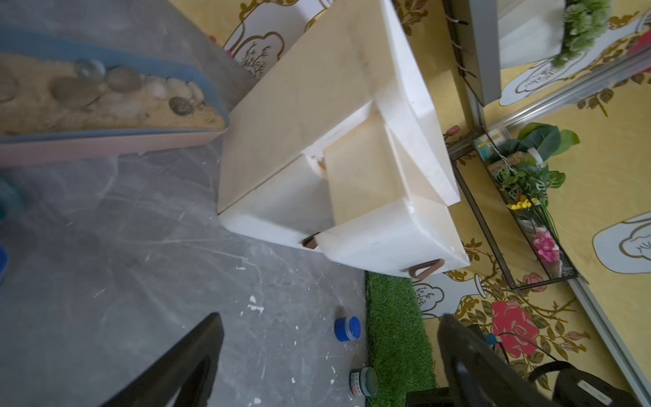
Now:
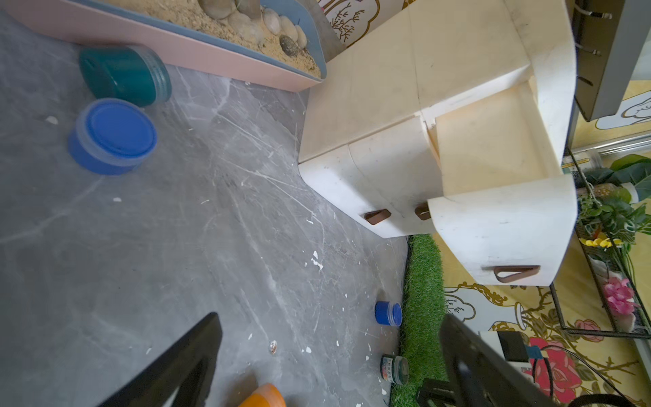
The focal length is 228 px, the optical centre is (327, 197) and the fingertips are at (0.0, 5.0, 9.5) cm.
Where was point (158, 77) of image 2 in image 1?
[4, 192]
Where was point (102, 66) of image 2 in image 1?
out of view
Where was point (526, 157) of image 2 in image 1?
[385, 181]
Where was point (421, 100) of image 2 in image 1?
[305, 139]
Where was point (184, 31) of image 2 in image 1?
[29, 138]
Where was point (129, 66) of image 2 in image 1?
out of view
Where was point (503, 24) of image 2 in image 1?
[354, 64]
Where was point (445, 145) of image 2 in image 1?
[332, 176]
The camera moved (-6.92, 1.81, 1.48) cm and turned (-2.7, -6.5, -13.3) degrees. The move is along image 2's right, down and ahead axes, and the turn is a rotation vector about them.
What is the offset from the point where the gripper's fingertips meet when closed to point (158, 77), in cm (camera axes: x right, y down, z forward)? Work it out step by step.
Same point in image 1: (4, 192)
Lens distortion: small
Corrected for the turn = (4, 192) rotated by (2.7, 6.5, 13.3) degrees = (78, 120)
Parallax in x = 78 − 158 = -80 px
Pixels from centre = 78 − 327 = -249 px
Depth = (focal length × move right − pixels from centre × move ahead) / parallax = (228 × (-6.92) − (-249) × 1.48) / (-80) = (-1577.76 − (-368.52)) / (-80) = -1209.24 / (-80) = 15.1 cm
Right of the camera ≈ -11.3 cm
Down from the camera ≈ -7.5 cm
From the fingertips = (right, down, depth) − fingertips = (-11.3, -7.5, 15.1) − (0.0, 5.0, 9.5) = (-11.3, -12.5, 5.6) cm
Would closing now pinch that exact spot? no
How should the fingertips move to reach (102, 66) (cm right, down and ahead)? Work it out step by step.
Same point in image 1: out of view, so can't triangulate
Depth by eye ≈ 12.9 cm
Right of the camera ≈ -12.8 cm
Down from the camera ≈ -7.0 cm
From the fingertips = (right, down, depth) − fingertips = (-12.8, -7.0, 12.9) − (0.0, 5.0, 9.5) = (-12.8, -12.0, 3.4) cm
Would closing now pinch that exact spot? no
